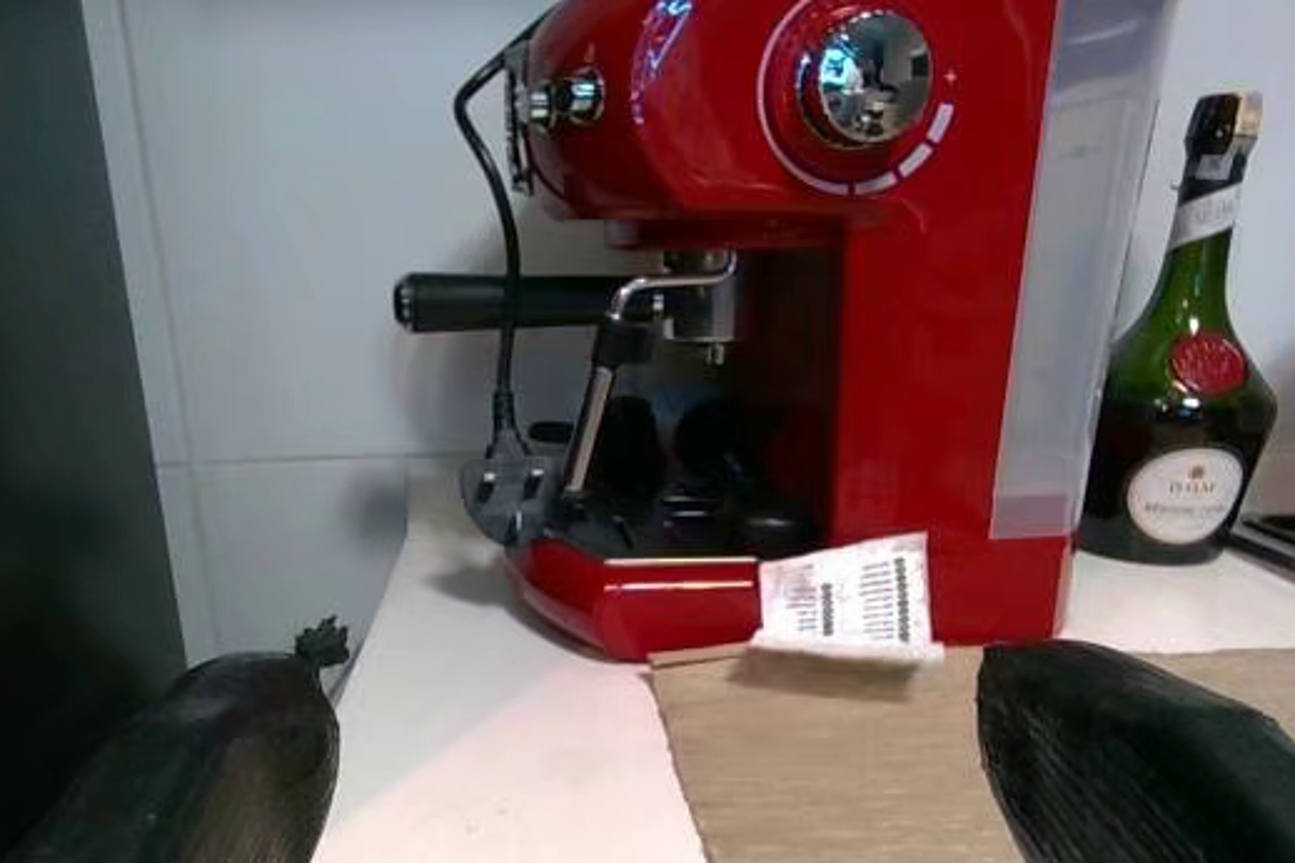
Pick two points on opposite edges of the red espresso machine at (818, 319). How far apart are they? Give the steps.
Physical size ≈ 31.1 cm
Edges: (400, 319), (1109, 319)
Apparent size = 1109 − 400 = 709 px
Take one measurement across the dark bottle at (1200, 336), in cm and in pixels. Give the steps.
Physical size ≈ 23.9 cm
Edges: (1162, 563), (1241, 93)
Apparent size = √((1241 − 1162)² + (563 − 93)²) = 477 px
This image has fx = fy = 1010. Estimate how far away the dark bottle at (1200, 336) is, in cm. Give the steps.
Depth = focal length × physical size / apparent size = 1010 × 23.9 / 477 = 50.6 cm
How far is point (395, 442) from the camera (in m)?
0.63
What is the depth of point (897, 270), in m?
0.40
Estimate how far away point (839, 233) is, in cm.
39.7
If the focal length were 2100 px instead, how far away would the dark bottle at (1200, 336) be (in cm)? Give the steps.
Depth = focal length × physical size / apparent size = 2100 × 23.9 / 477 = 105.2 cm
